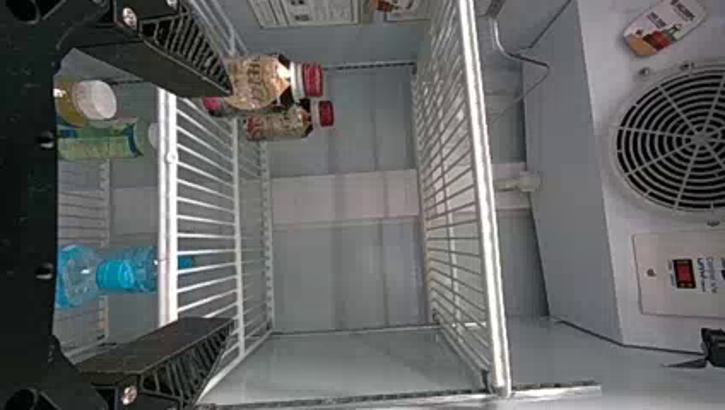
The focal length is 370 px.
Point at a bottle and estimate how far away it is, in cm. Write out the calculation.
Location: (291, 123)
Edge pixels: (246, 135), (331, 110)
Span in pixels = √((331 - 246)² + (135 - 110)²) = 89 px
Real span ≈ 12.7 cm
Distance = focal length · real span / span in pixels = 370 · 12.7 / 89 = 52.8 cm
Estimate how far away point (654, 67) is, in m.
0.449
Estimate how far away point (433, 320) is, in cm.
62.9
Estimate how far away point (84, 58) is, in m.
0.584
